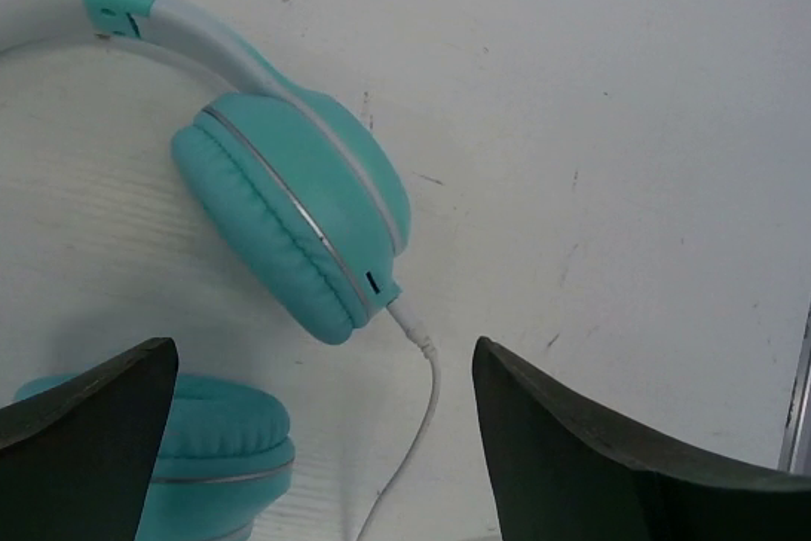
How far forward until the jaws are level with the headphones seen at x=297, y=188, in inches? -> 1.7 in.
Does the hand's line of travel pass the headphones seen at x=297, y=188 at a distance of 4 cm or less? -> Yes.
